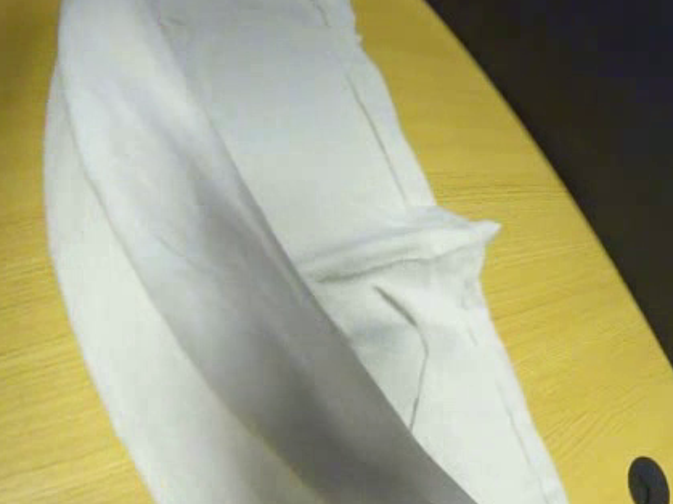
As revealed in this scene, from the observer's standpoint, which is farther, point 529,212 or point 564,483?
point 529,212

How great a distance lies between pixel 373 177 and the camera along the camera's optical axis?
384 mm

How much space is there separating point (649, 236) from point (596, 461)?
0.807ft

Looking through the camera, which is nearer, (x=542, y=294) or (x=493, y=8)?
(x=542, y=294)

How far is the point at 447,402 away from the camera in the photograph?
27.7 cm

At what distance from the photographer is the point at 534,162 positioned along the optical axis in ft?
1.691

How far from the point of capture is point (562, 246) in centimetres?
44.8

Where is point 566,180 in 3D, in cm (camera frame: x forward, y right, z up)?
(50.1, 23.3, 9.3)

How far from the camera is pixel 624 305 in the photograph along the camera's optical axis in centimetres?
43.8

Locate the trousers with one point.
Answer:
(216, 251)

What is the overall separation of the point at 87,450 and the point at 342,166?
0.882 feet

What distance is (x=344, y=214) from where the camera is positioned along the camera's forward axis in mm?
347

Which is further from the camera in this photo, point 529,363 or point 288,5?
point 288,5

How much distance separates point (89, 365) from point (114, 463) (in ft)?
0.161

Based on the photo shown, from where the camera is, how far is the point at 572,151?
1.571 feet

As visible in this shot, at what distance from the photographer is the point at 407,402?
0.267m

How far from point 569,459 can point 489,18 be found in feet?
1.752

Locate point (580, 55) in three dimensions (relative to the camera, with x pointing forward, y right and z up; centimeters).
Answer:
(42.8, 20.9, 22.8)
